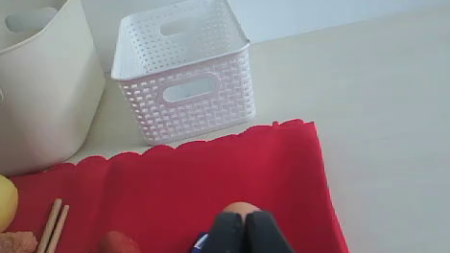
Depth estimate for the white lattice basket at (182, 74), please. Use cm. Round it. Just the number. 47
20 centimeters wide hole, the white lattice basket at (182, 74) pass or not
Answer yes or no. Yes.
